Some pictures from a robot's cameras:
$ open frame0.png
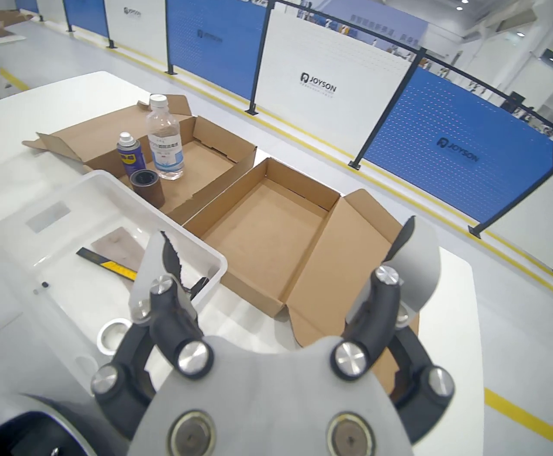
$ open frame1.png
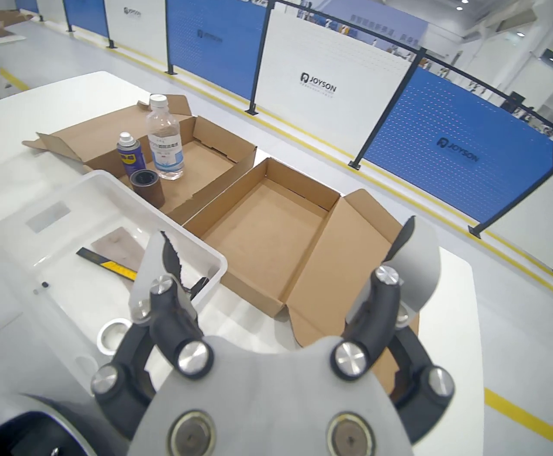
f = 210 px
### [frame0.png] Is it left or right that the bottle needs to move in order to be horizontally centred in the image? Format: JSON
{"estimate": "right"}

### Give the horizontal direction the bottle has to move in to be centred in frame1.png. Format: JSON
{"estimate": "right"}

